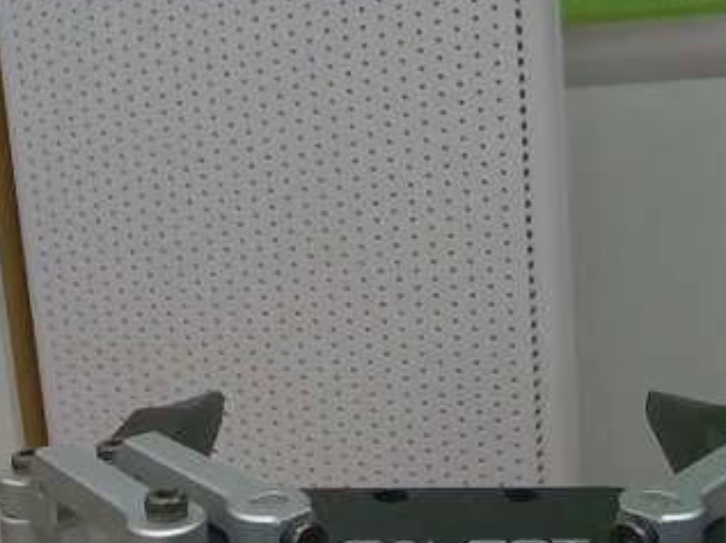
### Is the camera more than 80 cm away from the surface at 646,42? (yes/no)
Yes.

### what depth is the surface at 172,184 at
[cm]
~88.0 cm.

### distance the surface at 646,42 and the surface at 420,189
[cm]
~55.4 cm.

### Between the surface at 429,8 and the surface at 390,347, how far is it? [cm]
~31.4 cm.

